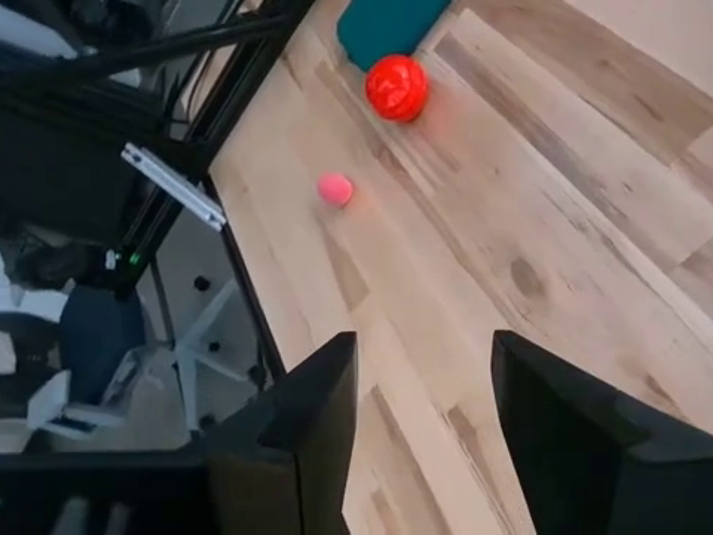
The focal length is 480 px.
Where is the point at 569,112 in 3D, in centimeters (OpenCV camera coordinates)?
(14.8, -10.8, 32.4)

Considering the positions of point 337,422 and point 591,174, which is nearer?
point 337,422

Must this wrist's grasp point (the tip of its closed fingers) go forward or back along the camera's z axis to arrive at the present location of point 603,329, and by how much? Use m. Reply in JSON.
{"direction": "forward", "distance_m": 0.178}

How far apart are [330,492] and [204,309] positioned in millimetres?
2185

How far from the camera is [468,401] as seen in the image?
1.125 ft

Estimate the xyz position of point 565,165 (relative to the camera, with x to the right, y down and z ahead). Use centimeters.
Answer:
(14.3, -7.0, 32.0)

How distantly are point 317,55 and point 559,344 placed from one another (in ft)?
1.36

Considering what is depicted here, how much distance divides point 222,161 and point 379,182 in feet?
0.99

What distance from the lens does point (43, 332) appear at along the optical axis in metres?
1.84

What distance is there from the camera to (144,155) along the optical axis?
61.4cm

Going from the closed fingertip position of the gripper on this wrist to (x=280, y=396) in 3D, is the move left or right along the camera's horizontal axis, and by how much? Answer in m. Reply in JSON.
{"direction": "left", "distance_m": 0.029}

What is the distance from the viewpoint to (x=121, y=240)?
775mm

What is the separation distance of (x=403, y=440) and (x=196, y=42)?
48.3 centimetres

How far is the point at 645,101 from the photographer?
0.29m

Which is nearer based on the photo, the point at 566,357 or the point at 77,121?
the point at 566,357

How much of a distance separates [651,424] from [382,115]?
384mm

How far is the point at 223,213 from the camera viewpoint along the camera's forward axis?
63.0 centimetres

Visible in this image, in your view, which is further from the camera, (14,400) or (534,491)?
(14,400)

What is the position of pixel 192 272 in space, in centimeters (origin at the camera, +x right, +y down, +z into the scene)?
(-78.2, 2.5, 235.4)

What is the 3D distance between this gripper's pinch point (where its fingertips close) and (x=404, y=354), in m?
0.29

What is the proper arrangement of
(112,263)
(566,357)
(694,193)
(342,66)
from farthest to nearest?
(112,263) → (342,66) → (566,357) → (694,193)

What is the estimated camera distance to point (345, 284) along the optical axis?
0.45 metres

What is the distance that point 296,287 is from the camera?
50.0cm

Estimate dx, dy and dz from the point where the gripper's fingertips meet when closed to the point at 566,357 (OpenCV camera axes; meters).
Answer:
(0.117, 0.039, 0.191)

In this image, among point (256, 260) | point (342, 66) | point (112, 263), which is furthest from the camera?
point (112, 263)

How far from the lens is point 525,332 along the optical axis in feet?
1.06

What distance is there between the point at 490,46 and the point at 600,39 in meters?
0.09
